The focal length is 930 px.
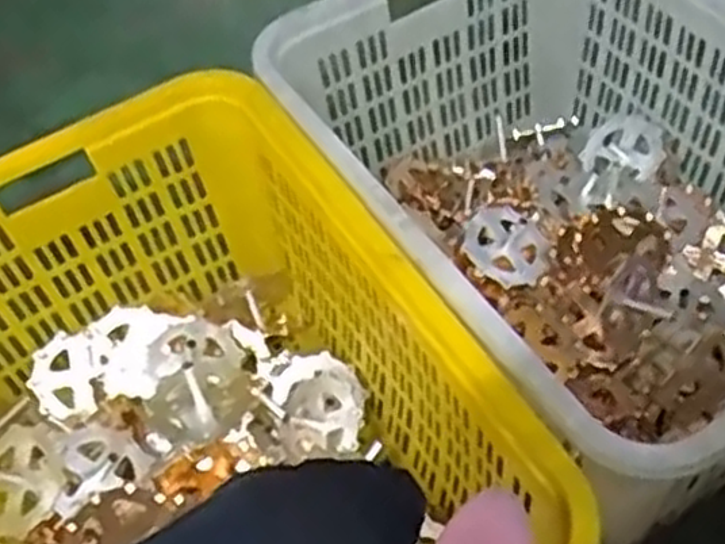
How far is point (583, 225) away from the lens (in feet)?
4.200

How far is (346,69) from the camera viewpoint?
1.309 meters

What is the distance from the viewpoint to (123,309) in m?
1.323

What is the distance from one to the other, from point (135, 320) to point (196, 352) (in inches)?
5.86

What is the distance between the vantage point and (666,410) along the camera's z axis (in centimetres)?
116.6

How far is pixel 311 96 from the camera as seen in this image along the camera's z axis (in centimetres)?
130.6

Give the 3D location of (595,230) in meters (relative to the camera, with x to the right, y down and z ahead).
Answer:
(0.321, -0.057, 1.270)

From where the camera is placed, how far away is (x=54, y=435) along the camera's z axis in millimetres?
1121

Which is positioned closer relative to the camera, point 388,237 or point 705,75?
point 388,237

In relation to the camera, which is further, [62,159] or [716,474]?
[62,159]

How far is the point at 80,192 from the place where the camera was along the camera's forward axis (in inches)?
47.22

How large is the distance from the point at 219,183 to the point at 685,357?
0.656 metres

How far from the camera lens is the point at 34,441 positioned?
43.73 inches

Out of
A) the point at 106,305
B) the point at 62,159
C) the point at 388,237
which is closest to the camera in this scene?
the point at 388,237

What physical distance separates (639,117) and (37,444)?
94.1cm

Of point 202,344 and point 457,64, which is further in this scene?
point 457,64

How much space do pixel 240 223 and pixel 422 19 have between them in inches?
15.31

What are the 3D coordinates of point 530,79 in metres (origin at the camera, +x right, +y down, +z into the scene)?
(0.267, -0.306, 1.475)

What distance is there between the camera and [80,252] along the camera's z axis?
1251mm

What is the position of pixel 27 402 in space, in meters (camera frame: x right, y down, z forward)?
(-0.438, 0.171, 1.244)

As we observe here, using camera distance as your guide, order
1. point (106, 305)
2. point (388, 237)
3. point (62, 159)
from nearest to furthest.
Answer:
point (388, 237) < point (62, 159) < point (106, 305)

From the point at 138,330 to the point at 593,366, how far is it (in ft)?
2.061

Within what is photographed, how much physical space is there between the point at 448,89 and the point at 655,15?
31.9 centimetres
